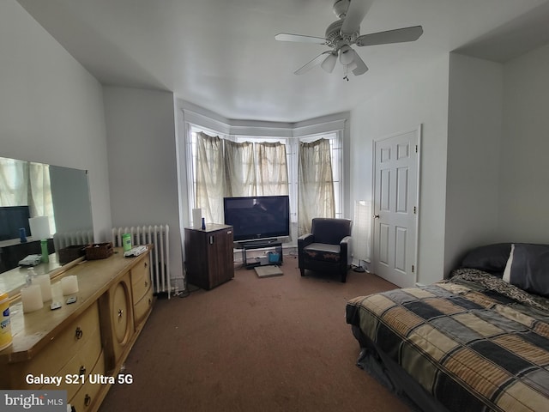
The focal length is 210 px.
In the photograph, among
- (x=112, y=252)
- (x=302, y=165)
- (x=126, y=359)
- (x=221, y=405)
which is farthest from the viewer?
(x=302, y=165)

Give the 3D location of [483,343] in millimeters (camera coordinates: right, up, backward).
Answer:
(1151, -759, -1177)

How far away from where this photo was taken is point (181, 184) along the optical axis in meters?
3.15

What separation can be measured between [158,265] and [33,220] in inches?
58.1

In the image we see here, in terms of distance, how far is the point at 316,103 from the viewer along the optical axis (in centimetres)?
338

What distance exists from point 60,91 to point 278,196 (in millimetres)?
2961

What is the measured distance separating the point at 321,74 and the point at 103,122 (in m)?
2.63

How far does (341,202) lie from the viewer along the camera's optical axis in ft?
13.4

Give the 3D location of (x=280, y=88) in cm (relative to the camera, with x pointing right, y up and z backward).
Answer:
(7, 155, -283)

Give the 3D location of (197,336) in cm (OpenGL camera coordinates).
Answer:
(-73, -123, -203)

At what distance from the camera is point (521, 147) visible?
88.1 inches

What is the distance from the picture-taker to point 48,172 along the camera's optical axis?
1509 mm

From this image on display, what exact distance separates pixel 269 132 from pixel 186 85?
1866 millimetres

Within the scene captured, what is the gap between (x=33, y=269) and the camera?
1364 mm

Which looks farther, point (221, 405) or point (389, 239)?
point (389, 239)

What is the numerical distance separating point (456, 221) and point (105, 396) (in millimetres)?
3412

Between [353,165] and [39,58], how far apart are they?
386cm

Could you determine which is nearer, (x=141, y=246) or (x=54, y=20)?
(x=54, y=20)

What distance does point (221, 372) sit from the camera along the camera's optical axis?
1609 mm

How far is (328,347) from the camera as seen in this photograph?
1.86 meters

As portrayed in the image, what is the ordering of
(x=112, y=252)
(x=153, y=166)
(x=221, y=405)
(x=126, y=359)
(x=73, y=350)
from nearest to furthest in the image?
(x=73, y=350), (x=221, y=405), (x=126, y=359), (x=112, y=252), (x=153, y=166)

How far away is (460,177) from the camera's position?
7.49 ft

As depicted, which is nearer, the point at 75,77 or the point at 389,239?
the point at 75,77
